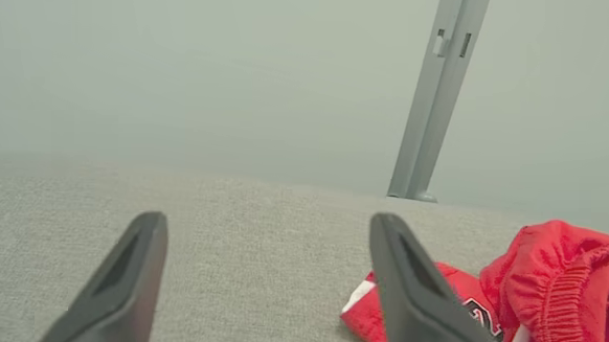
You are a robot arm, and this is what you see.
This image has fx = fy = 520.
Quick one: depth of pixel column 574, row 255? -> 30.7 cm.
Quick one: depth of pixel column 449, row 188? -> 87.4 cm.
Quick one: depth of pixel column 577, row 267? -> 29.0 cm.
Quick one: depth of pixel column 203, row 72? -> 76.7 cm.
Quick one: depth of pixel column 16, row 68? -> 74.8 cm.
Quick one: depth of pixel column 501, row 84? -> 80.6 cm.
